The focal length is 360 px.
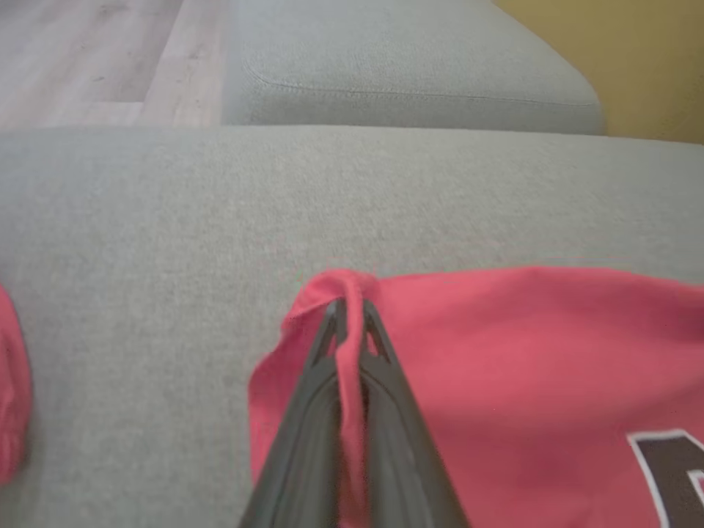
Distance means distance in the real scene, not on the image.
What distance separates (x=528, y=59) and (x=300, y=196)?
0.505 metres

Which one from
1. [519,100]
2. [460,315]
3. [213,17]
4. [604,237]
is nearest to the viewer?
[460,315]

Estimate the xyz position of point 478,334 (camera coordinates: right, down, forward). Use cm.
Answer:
(5.3, 2.9, 14.8)

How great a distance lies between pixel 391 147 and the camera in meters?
0.287

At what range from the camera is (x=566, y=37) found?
2.163 ft

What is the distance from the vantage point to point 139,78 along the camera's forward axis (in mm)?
1086

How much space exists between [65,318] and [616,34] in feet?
2.595

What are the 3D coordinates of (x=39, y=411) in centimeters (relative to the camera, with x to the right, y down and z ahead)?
(-11.9, 5.6, 12.9)

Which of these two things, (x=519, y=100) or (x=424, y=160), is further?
(x=519, y=100)

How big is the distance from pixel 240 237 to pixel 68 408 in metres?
0.107

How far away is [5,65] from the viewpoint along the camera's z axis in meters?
1.046

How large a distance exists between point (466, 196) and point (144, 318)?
0.204 meters

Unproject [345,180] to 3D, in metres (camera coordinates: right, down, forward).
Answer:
(-0.005, -0.056, 0.245)

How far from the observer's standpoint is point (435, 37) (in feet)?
1.694

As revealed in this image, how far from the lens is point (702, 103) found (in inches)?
19.27

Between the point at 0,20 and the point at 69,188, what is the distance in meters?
1.770

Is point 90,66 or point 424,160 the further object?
point 90,66

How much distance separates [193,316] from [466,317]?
0.120 m

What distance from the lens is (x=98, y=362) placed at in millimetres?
143

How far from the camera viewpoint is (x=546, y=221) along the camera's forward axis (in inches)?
9.23

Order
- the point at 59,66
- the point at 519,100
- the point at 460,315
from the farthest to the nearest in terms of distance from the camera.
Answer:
the point at 59,66, the point at 519,100, the point at 460,315

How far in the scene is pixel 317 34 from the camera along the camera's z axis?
0.483 meters

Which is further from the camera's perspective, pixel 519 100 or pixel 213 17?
pixel 213 17
